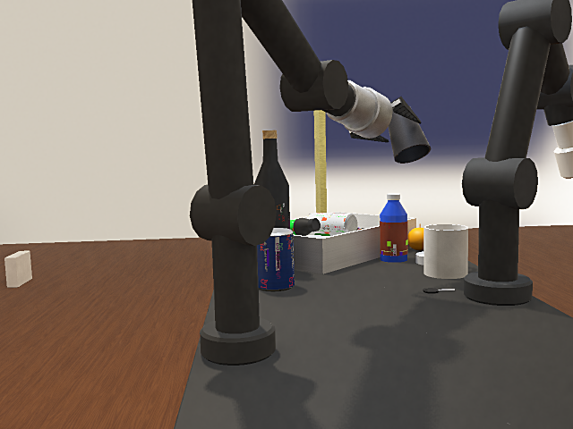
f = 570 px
Using depth, how far is the cup at (406, 138) from the can at (335, 222)? -> Estimated: 384 millimeters.
how far the surface at (391, 218) from the mug at (446, 251) -> The distance is about 188 millimeters.
Camera-to-can at (335, 222) range? -> Estimated at 1400 millimeters.
